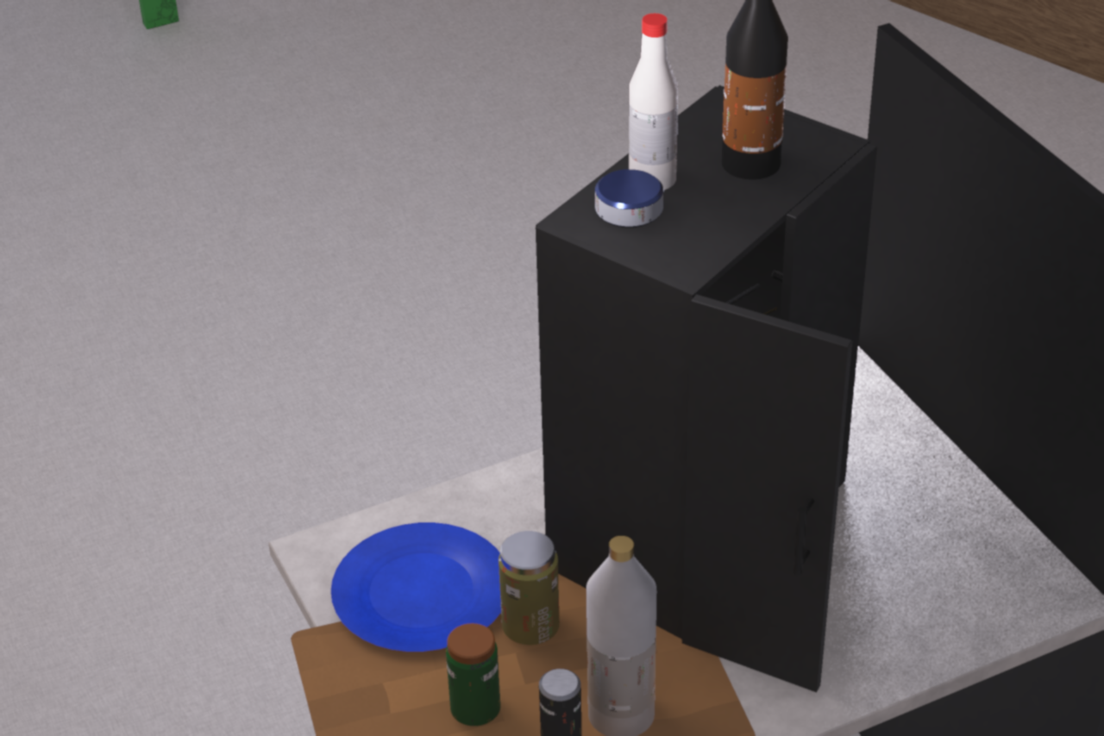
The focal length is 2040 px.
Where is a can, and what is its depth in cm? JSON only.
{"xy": [629, 198], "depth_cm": 251.9}
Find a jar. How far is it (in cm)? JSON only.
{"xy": [473, 675], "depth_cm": 262.0}
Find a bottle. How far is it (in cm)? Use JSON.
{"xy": [621, 643], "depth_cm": 255.3}
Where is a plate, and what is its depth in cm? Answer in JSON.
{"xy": [417, 585], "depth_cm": 288.6}
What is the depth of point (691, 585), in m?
2.713
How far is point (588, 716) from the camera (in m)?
2.697
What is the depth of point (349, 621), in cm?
282.2
